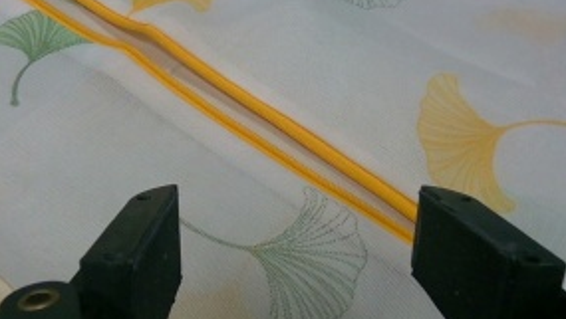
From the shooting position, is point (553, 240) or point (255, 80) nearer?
point (553, 240)

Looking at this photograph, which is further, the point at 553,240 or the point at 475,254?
the point at 553,240

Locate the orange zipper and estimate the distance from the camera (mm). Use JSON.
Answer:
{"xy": [237, 107], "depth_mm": 161}

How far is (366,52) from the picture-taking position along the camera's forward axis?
0.181m

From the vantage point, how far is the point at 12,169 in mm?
139

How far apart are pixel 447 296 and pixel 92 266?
0.214ft

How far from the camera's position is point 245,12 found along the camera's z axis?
187mm

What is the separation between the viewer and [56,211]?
0.436 feet

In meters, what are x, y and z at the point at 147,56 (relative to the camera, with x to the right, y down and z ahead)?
(-0.053, -0.041, 0.170)

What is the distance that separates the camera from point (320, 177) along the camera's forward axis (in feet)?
0.486

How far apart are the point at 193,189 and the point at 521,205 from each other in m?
0.111

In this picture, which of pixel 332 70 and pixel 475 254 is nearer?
pixel 475 254

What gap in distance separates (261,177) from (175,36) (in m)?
0.073

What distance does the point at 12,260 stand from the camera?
0.123 meters

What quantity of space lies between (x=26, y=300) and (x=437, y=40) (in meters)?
0.181

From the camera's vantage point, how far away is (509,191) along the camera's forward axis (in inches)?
5.99

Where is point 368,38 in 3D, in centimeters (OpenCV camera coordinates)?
(3.5, -5.0, 18.7)

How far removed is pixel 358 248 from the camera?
0.135 metres
